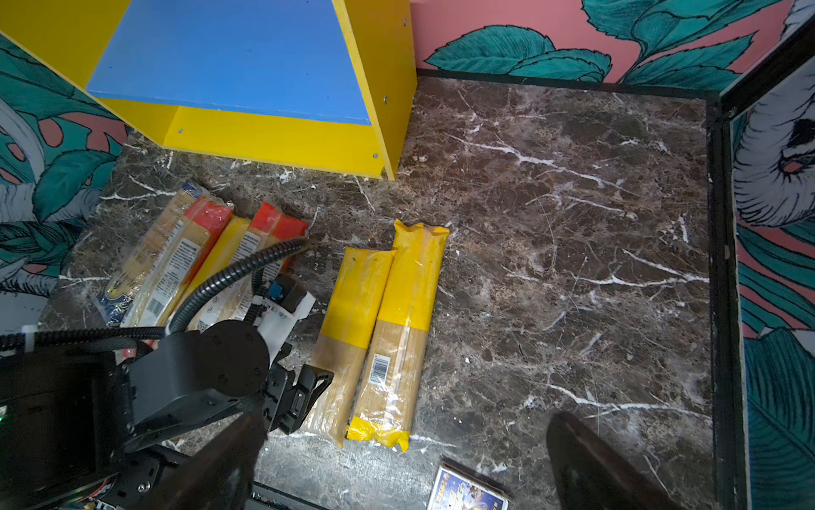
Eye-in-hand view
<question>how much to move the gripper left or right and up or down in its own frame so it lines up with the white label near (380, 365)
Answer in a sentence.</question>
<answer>The gripper should go 4 centimeters to the left and 22 centimeters down.</answer>
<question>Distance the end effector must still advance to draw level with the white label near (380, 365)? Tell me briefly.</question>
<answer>About 25 centimeters.</answer>
